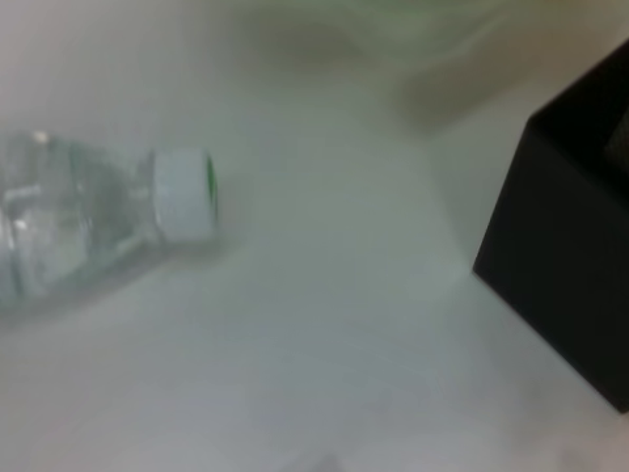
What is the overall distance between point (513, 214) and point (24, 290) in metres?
0.16

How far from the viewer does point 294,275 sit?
29.4 centimetres

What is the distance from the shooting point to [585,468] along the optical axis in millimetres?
262

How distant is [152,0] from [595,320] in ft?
0.75

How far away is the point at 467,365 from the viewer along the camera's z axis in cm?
27.7

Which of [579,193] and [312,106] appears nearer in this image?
[579,193]

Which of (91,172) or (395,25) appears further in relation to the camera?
(395,25)

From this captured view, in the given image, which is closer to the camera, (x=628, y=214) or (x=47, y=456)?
(x=628, y=214)

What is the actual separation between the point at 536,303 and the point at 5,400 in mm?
184

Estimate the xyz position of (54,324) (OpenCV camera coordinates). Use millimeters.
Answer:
(-93, 32, 292)

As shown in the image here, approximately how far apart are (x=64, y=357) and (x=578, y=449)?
17.9 centimetres

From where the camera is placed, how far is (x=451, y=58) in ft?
1.07

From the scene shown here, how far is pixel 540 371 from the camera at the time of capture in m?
0.28

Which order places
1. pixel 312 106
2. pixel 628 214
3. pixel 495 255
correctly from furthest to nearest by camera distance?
pixel 312 106
pixel 495 255
pixel 628 214

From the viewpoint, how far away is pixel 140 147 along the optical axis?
1.045 feet

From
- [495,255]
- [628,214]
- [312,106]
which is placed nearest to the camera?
[628,214]

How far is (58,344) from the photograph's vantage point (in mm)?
289

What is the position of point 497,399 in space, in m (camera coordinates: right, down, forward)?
(0.063, 0.056, 0.272)

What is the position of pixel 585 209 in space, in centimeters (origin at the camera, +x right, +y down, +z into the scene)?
(6.8, -0.7, 19.8)

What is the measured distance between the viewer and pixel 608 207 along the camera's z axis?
0.19 meters

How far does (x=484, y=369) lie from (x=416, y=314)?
0.100ft

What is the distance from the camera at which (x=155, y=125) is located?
0.32 m

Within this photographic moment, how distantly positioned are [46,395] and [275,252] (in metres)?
0.09
